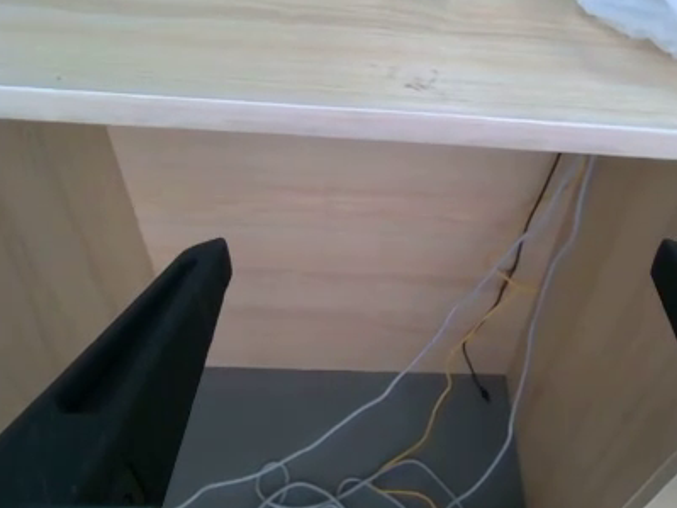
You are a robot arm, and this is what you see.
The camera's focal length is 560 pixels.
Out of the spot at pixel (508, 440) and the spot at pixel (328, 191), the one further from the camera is the spot at pixel (508, 440).
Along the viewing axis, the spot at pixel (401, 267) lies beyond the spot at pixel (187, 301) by 91.5 cm.
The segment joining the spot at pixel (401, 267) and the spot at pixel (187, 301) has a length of 92.6 cm.
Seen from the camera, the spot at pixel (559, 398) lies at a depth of 90.7 cm.
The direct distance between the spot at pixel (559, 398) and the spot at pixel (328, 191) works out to 52.2 cm.
